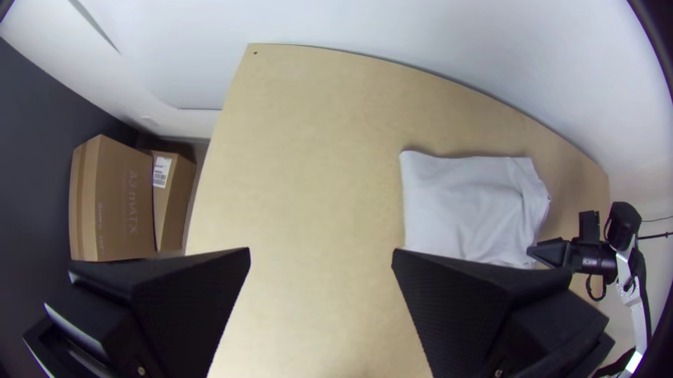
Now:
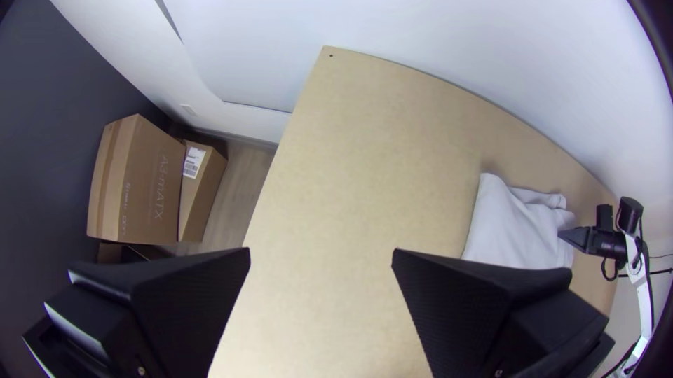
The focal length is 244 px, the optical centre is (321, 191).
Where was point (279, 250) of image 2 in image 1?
hidden
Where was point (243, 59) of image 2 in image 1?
[182, 68]
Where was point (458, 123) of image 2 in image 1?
[396, 103]
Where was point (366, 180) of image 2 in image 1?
[292, 180]
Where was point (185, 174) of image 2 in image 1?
[155, 185]
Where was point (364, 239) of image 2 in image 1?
[295, 241]
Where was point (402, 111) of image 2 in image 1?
[330, 100]
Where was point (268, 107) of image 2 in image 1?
[219, 109]
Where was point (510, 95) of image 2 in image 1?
[460, 65]
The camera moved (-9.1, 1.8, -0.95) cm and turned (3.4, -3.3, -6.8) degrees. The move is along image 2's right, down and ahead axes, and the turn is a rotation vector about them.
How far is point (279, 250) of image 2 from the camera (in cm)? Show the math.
Match in image 1: hidden, so can't triangulate
Depth by eye: about 35.4 cm
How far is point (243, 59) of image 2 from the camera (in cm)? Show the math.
Match in image 1: (182, 68)
Lens distortion: too large to triangulate
Depth by eye: about 54.5 cm
